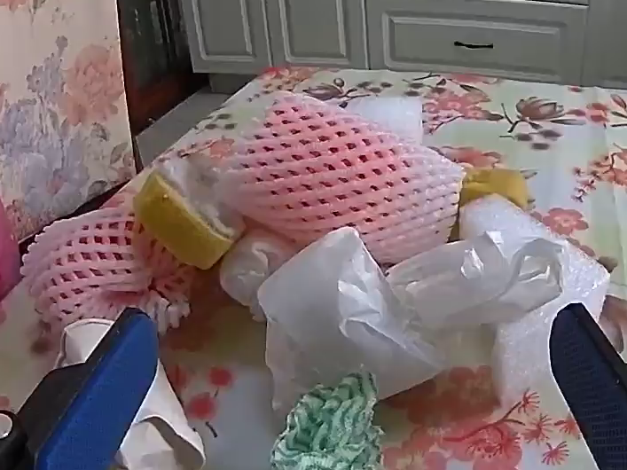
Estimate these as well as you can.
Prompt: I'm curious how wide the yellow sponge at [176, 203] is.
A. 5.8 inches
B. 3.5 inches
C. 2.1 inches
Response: C

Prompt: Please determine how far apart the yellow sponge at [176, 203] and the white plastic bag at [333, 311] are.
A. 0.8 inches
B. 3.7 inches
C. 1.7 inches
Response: B

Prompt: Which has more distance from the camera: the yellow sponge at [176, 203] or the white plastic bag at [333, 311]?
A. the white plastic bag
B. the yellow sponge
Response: B

